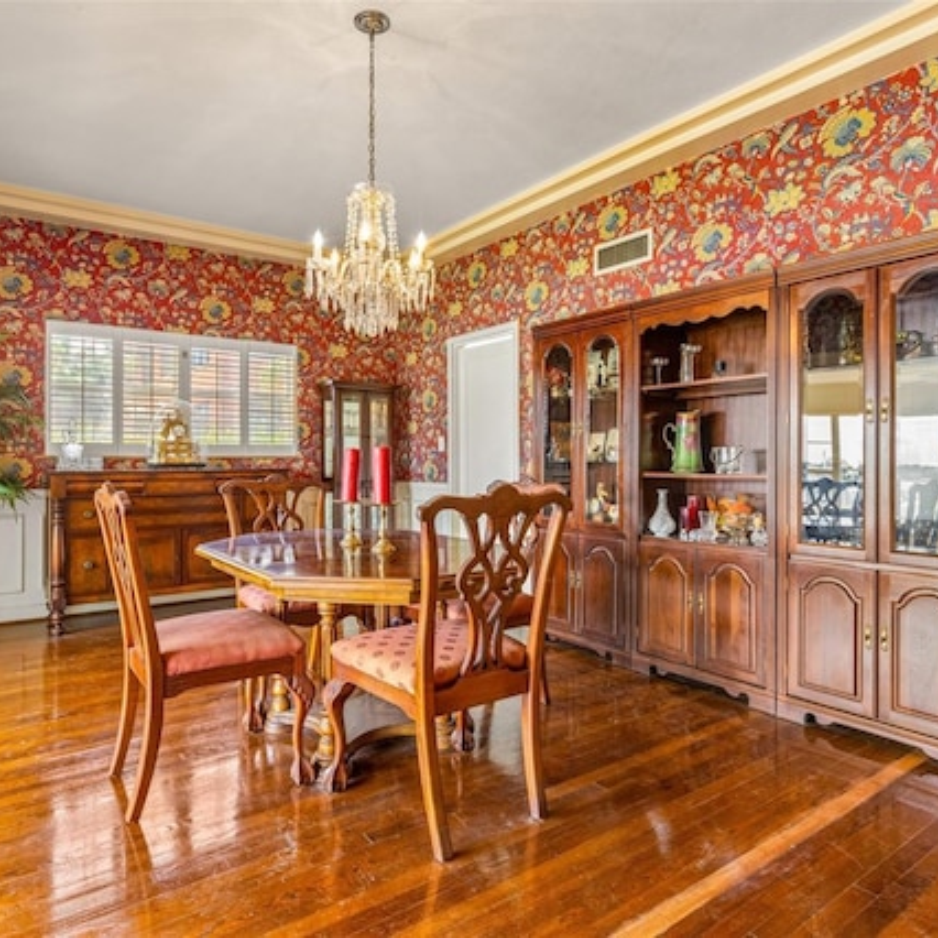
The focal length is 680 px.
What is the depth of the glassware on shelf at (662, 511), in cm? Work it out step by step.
Edge pixels: (657, 489), (670, 537)
Physical span ≈ 26.4 cm
Span in pixels = √((670 − 657)² + (537 − 489)²) = 50 px
Distance = focal length × physical span ÷ span in pixels = 680 × 26.4 ÷ 50 = 359.0 cm
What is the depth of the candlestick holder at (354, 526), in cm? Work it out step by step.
Edge pixels: (352, 502), (352, 552)
Physical span ≈ 20.6 cm
Span in pixels = 552 − 502 = 50 px
Distance = focal length × physical span ÷ span in pixels = 680 × 20.6 ÷ 50 = 280.2 cm
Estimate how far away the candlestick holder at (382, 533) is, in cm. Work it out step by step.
Edge pixels: (383, 504), (383, 556)
Physical span ≈ 21.5 cm
Span in pixels = 556 − 504 = 52 px
Distance = focal length × physical span ÷ span in pixels = 680 × 21.5 ÷ 52 = 281.2 cm
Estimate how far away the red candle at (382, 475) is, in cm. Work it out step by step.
Edge pixels: (381, 444), (381, 506)
Physical span ≈ 24.1 cm
Span in pixels = 506 − 444 = 62 px
Distance = focal length × physical span ÷ span in pixels = 680 × 24.1 ÷ 62 = 264.3 cm
